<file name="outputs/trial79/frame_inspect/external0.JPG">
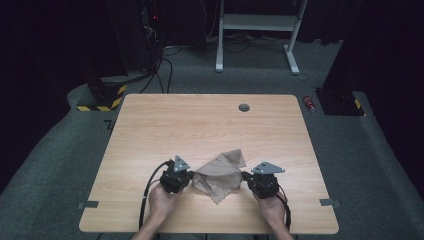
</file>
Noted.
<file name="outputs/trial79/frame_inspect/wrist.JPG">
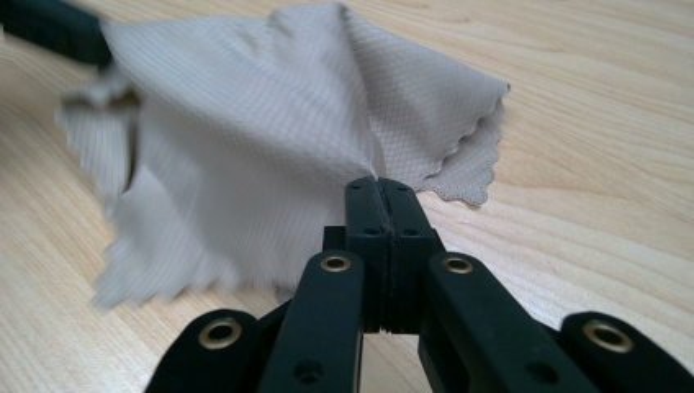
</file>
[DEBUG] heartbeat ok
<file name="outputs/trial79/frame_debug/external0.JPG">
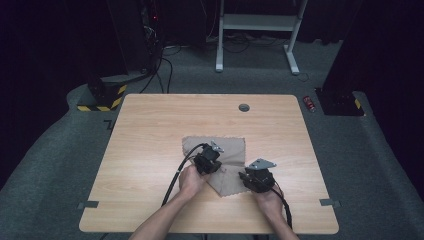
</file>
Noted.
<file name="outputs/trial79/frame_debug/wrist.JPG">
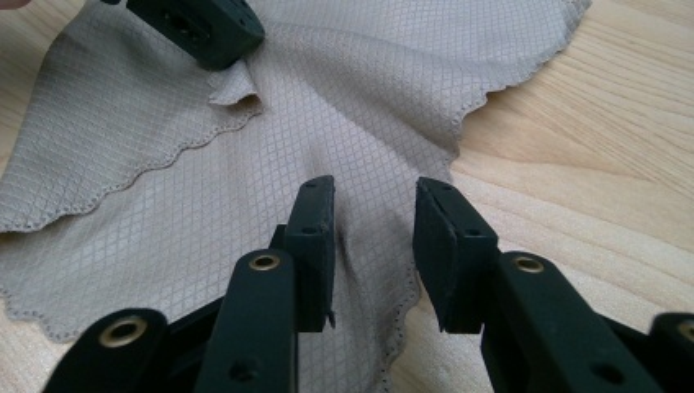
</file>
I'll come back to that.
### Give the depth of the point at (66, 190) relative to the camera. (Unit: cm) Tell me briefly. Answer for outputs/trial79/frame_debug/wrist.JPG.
It's roughly 11.8cm from the lens.

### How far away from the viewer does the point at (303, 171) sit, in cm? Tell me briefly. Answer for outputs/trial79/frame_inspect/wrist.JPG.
12.0cm, roughly.

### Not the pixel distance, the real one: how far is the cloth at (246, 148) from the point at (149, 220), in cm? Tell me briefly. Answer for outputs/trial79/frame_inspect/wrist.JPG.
Straight line: 7.4cm.

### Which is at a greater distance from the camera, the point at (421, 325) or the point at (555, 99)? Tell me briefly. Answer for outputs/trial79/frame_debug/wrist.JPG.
The point at (555, 99) is deeper.

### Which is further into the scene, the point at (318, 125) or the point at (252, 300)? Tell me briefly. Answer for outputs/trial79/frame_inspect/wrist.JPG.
The point at (252, 300) is deeper.

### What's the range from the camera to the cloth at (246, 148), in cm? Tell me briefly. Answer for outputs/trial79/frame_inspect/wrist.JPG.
That's 12.4cm.

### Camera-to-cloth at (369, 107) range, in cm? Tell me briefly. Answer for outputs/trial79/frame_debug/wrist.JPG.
I'd say 13.2cm.

